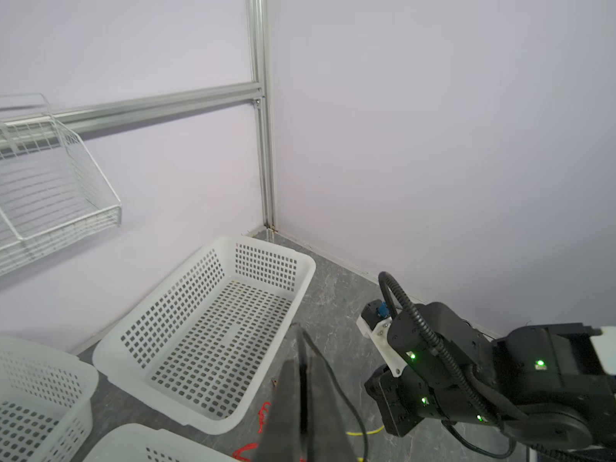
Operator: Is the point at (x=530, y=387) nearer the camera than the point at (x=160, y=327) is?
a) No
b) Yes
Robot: b) Yes
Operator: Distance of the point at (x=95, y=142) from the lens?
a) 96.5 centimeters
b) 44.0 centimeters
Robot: b) 44.0 centimeters
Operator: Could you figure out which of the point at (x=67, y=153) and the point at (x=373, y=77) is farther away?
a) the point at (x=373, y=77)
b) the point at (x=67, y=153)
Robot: a) the point at (x=373, y=77)
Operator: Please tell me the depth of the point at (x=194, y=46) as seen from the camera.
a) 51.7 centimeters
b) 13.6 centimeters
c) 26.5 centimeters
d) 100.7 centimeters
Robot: a) 51.7 centimeters
